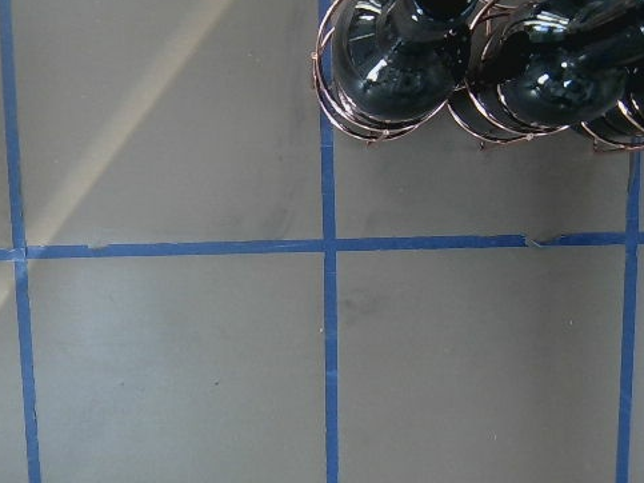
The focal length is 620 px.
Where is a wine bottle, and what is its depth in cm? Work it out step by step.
Pixel: (399, 76)
Edge pixels: (332, 41), (470, 41)
Span in the image = 470 − 332 = 138 px
Physical span ≈ 7.0 cm
Depth = focal length × physical span ÷ span in the image = 620 × 7.0 ÷ 138 = 31.4 cm
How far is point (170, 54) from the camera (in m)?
0.467
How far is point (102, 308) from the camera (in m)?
0.490
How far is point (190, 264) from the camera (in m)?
0.486
